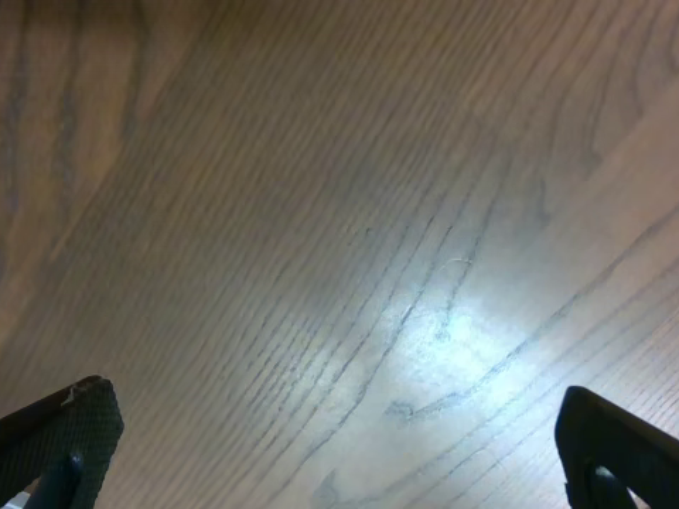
the spot at 81,126 or the spot at 637,246 nearer camera: The spot at 81,126.
the spot at 396,341 depth (from camera): 0.233 m.
the spot at 263,447 distance from viewpoint: 0.245 m.
distance camera to the spot at 642,460: 0.070 m.
the spot at 102,440 depth (from camera): 0.090 m.
